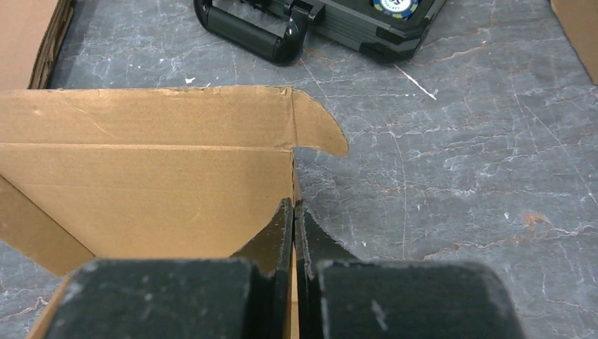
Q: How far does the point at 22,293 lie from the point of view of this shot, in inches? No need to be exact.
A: Roughly 11 in
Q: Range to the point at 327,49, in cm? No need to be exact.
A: Roughly 32 cm
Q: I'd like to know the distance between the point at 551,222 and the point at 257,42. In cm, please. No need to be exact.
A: Roughly 31 cm
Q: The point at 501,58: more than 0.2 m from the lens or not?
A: Yep
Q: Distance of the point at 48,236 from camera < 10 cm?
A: Nope
